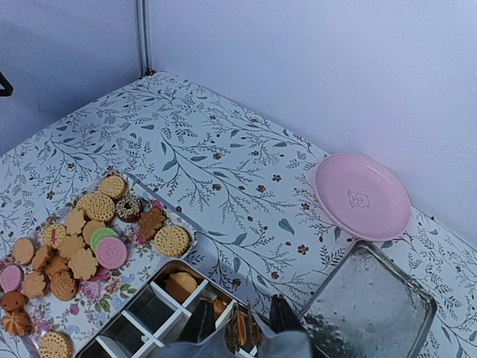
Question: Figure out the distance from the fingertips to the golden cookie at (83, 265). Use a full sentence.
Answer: From the fingertips, the distance to the golden cookie at (83, 265) comes to 286mm.

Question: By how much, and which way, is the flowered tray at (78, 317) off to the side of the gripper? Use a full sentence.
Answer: To line the gripper up with the flowered tray at (78, 317), it needs to move 206mm left.

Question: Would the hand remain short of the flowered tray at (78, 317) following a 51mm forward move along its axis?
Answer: yes

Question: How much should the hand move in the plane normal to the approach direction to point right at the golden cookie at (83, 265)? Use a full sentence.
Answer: To center the golden cookie at (83, 265) on the tool axis, the gripper moves 207mm left and 136mm down.

